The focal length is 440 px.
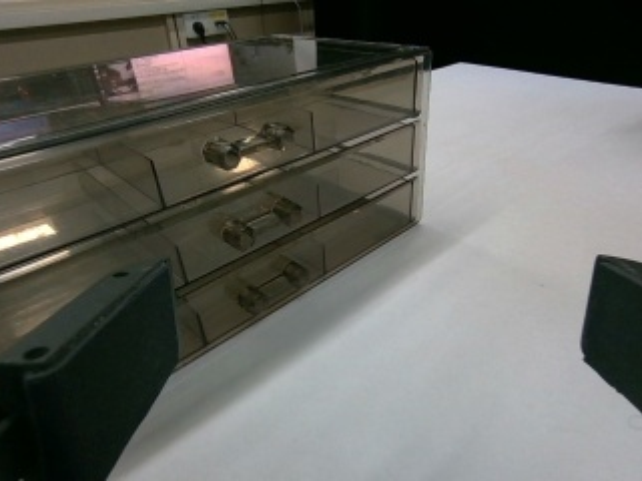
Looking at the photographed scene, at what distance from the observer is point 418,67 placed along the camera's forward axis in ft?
0.721

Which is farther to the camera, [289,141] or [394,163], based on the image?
[394,163]

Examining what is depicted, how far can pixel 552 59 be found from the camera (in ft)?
2.406

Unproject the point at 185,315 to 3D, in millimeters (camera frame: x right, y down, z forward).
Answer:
(-55, 31, 179)

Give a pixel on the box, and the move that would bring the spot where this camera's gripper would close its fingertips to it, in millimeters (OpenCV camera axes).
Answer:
(169, 189), offset (-69, -25, 44)

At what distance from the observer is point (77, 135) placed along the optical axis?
0.132 metres

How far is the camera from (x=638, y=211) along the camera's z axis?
0.902 feet

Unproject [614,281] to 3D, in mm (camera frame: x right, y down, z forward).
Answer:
(56, 8, 79)

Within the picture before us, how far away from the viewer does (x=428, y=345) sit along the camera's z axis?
187 mm

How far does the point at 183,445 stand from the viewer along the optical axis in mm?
156

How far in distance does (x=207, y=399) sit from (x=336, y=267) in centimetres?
9.5

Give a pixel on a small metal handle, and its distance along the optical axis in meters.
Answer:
(247, 143), 0.165 meters

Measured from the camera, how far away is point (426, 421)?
0.156 metres

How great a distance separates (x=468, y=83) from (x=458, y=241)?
0.421 m

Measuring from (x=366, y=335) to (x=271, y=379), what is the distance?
4.6cm

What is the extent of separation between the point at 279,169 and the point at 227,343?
0.081 m

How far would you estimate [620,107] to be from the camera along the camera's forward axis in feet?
1.540

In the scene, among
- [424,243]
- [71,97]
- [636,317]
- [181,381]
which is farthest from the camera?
[424,243]

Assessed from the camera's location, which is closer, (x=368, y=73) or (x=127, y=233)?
(x=127, y=233)
